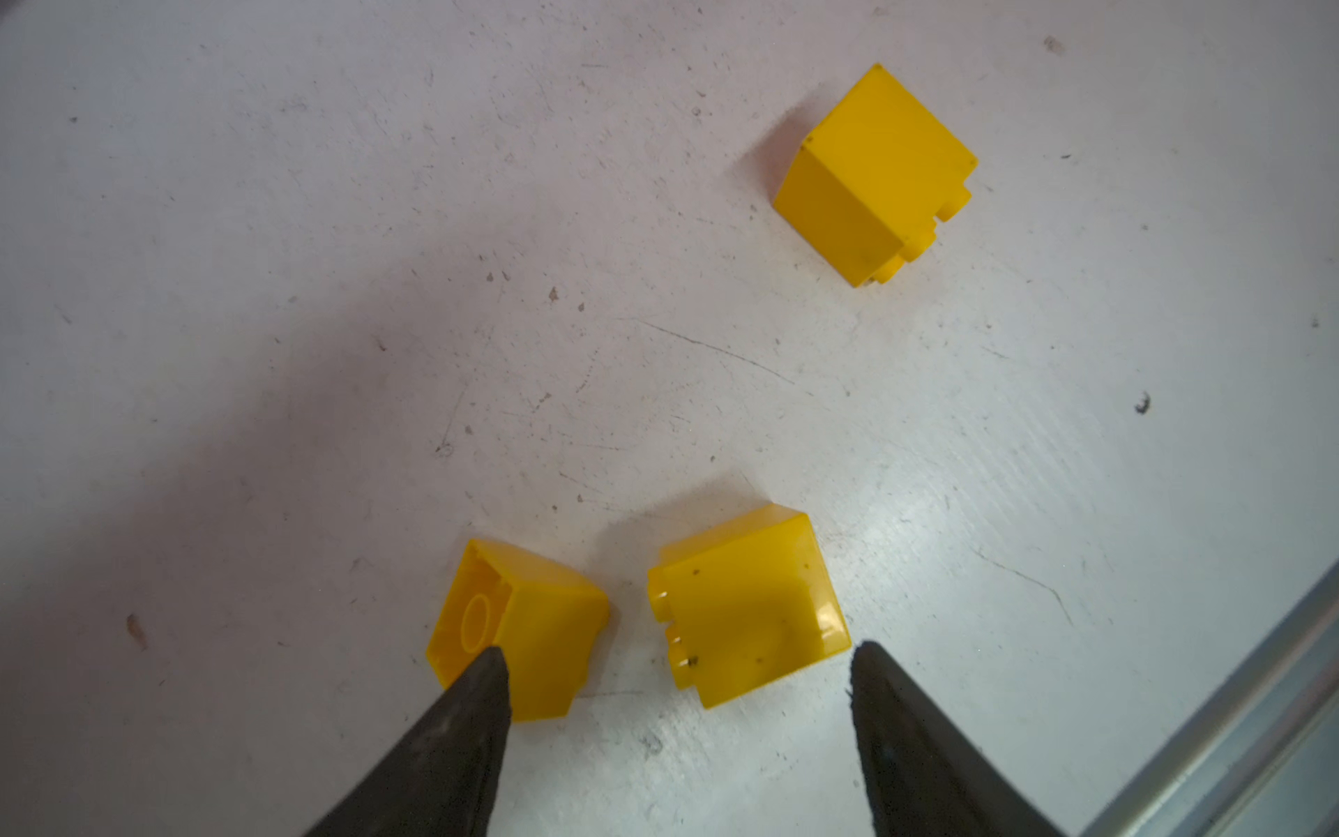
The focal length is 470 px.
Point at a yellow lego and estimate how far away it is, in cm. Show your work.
Location: (881, 167)
Opposite edges: (816, 127), (933, 240)
Apparent size = sqrt((933 - 816)**2 + (240 - 127)**2) = 163 px
Physical size ~ 4.3 cm
Depth = focal length * physical size / apparent size = 470 * 4.3 / 163 = 12.4 cm
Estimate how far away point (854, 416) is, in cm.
14.9
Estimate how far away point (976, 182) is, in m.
0.160
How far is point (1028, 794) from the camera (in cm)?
14.1
